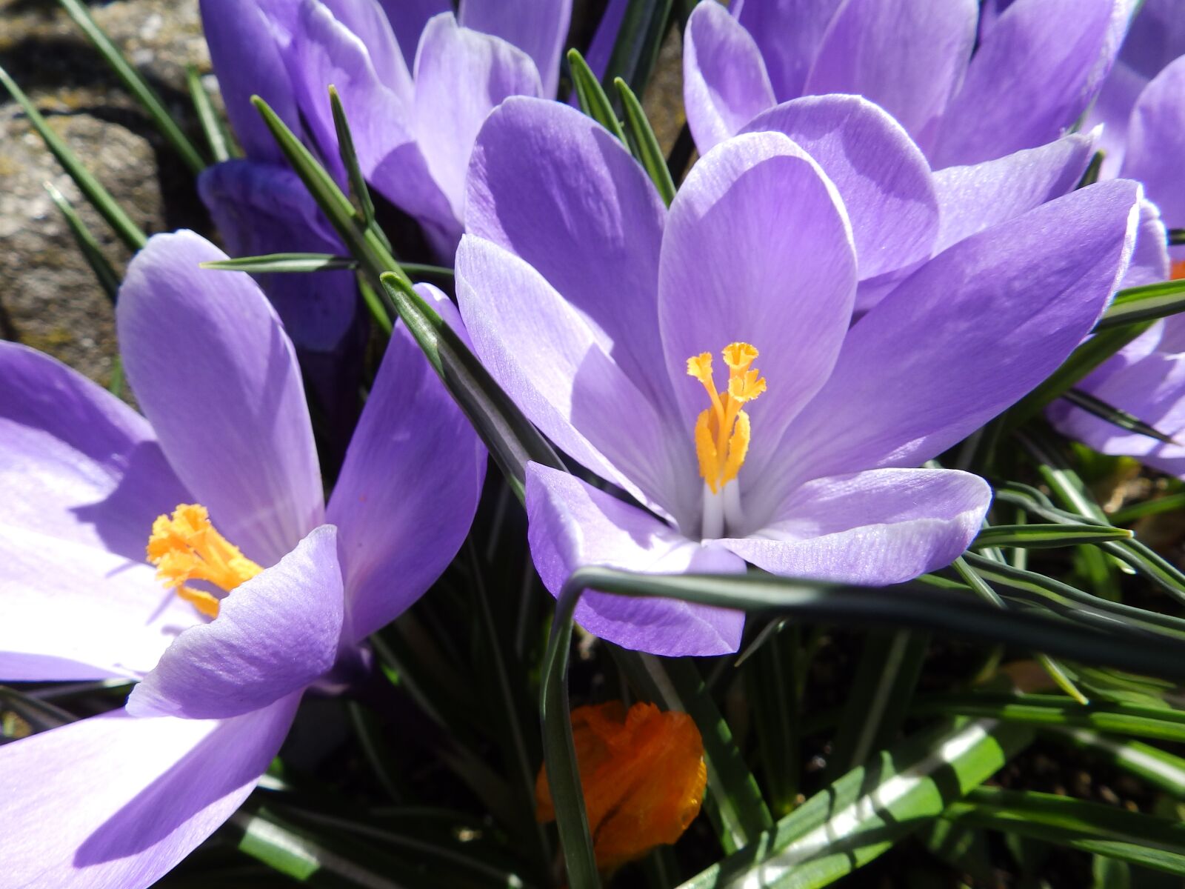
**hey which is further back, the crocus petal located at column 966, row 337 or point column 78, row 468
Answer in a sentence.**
Comparing point column 78, row 468 and the crocus petal located at column 966, row 337, the more distant object is point column 78, row 468.

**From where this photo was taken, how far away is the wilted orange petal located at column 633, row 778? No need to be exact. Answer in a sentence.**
The wilted orange petal located at column 633, row 778 has a depth from the camera of 0.15 metres.

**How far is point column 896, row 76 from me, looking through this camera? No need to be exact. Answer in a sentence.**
Looking through the camera, point column 896, row 76 is about 0.16 metres away.

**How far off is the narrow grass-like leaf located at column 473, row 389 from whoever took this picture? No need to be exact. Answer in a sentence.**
From the lens, the narrow grass-like leaf located at column 473, row 389 is about 0.14 metres away.

